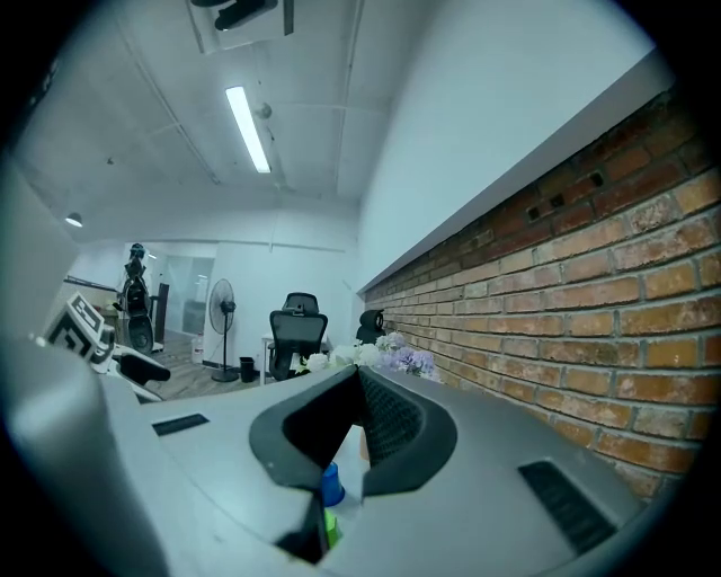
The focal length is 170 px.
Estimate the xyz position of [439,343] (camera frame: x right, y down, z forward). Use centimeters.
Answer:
(36.1, 26.2, 71.4)

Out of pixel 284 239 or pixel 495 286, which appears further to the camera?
pixel 284 239

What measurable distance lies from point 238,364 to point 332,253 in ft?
7.660

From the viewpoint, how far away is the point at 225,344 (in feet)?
6.673

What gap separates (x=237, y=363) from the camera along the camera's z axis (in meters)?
2.162

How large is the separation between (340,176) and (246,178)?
1866 millimetres

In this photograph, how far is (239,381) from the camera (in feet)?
6.309

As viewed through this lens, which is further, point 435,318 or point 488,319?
point 435,318

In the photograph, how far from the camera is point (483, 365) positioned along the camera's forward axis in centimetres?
45.4

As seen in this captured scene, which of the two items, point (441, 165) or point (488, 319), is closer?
point (488, 319)

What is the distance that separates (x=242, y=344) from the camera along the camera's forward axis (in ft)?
7.354

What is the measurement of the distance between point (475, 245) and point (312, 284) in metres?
2.364

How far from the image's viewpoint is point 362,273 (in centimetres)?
209.1

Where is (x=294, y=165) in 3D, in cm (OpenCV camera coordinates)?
(-102.4, -187.2, 223.0)

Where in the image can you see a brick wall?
[585,260]

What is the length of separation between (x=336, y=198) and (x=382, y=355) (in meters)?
3.166

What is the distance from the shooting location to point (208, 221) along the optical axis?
247.8 cm

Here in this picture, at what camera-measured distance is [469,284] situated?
578 millimetres
